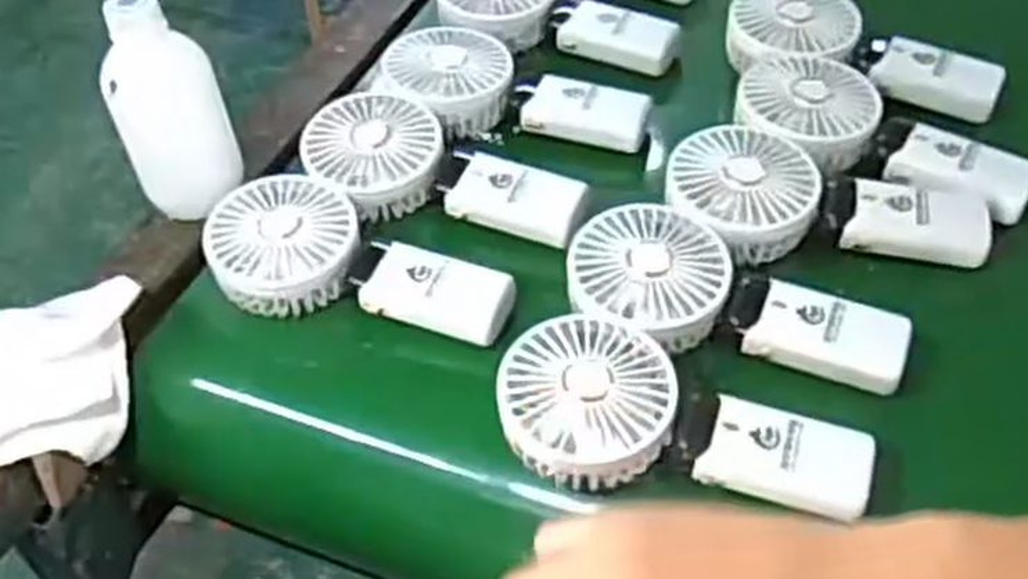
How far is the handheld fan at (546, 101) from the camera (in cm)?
73.6
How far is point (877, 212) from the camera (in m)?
0.614
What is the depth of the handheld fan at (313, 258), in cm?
63.4
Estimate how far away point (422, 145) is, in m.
0.654
